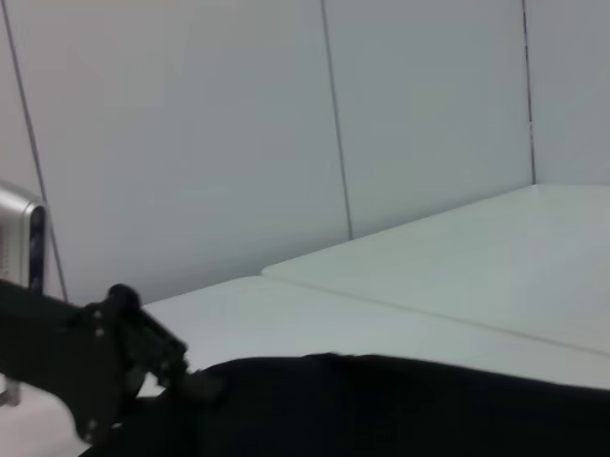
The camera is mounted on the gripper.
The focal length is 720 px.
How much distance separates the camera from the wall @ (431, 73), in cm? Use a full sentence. The range from the camera to the wall @ (431, 73) is 109.4 cm.
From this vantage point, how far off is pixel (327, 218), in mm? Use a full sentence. Pixel (327, 218) lies at roughly 1025 mm from the camera.
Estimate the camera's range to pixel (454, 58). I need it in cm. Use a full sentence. The distance from the camera to pixel (454, 58) is 111.3 cm.
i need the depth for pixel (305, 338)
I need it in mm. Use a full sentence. Pixel (305, 338) sits 646 mm from the camera.
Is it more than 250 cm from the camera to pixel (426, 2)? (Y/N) N.
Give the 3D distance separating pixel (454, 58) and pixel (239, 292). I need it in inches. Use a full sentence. Measured in 3D, the distance from pixel (454, 58) to pixel (239, 292) is 20.9 in.
